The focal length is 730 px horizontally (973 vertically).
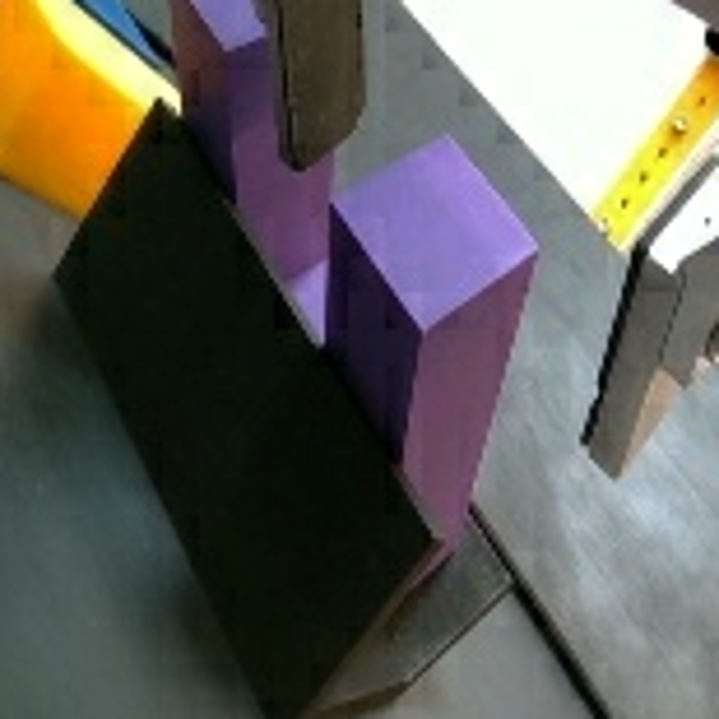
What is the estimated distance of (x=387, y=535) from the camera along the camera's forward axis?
14.9 centimetres

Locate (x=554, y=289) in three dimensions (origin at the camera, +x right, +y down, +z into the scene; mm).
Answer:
(128, -34, 470)

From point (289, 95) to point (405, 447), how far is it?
5.9 centimetres

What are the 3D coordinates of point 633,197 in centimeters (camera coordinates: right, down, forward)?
(21.1, -9.4, 55.2)

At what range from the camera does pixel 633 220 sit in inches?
21.61

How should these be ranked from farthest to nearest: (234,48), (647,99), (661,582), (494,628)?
(647,99) > (661,582) > (494,628) > (234,48)

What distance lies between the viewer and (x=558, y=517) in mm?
385

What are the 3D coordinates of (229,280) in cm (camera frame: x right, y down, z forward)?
(-3.1, -1.4, 17.7)

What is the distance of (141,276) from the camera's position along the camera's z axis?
192mm

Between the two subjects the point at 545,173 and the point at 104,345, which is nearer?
the point at 104,345

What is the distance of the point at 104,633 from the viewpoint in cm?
13.7

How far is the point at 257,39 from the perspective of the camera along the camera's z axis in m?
0.165

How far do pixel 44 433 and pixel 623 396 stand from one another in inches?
4.75

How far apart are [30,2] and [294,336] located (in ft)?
0.401

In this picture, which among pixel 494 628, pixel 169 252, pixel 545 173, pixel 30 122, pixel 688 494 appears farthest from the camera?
pixel 545 173

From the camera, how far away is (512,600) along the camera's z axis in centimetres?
35.9

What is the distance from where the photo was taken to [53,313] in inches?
7.74

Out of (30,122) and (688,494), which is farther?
(688,494)

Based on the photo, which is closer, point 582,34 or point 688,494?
point 688,494

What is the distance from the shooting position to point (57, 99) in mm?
220

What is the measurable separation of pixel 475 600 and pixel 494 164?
13.97 inches

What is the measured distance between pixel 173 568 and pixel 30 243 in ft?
0.296

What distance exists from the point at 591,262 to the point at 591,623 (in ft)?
0.671
